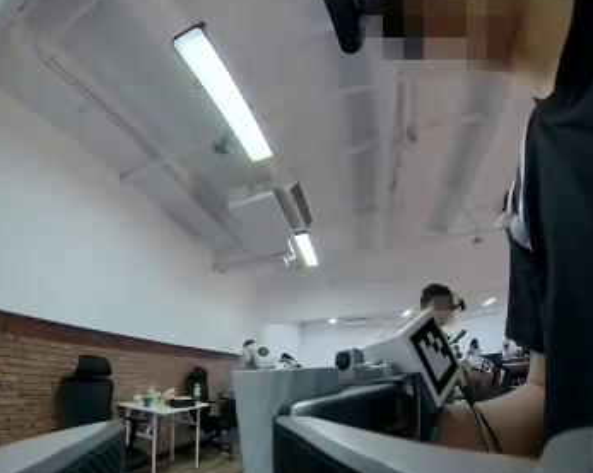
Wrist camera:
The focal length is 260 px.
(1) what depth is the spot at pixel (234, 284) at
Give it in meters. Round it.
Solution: 4.4
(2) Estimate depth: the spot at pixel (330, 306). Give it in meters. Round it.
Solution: 4.7
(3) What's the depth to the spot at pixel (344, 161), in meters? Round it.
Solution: 3.1
